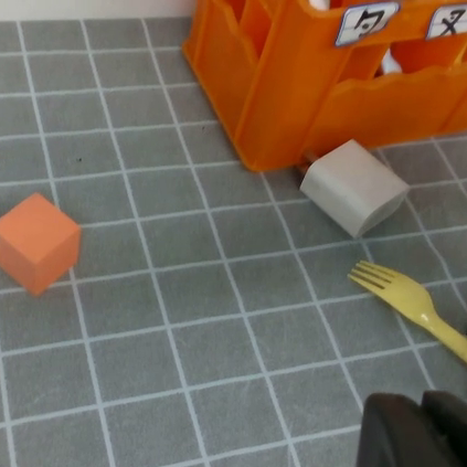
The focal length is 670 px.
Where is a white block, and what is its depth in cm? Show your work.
Position in the image: (348, 182)
Endpoints: (321, 157), (386, 216)
Size in the image = √((386 - 321)² + (216 - 157)²) = 88 px
Real size ≈ 6.1 cm
Distance from the camera = focal length · real size / size in the image = 670 · 6.1 / 88 = 46.4 cm
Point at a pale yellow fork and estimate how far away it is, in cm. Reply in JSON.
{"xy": [392, 286], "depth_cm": 43.8}
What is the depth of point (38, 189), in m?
0.440
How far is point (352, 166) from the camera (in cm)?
45.2
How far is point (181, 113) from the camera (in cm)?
49.9
